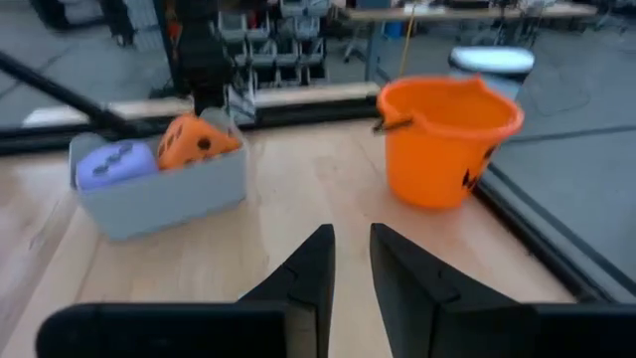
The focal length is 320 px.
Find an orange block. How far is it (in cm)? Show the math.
Pixel: (193, 140)
Endpoints: (186, 113), (201, 160)
Size in pixels = √((201 − 186)² + (160 − 113)²) = 49 px
Physical size ≈ 6.0 cm
Depth = focal length × physical size ÷ size in pixels = 320 × 6.0 ÷ 49 = 39.2 cm
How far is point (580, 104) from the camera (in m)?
2.80
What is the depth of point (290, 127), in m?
0.61
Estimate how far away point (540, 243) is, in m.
0.37
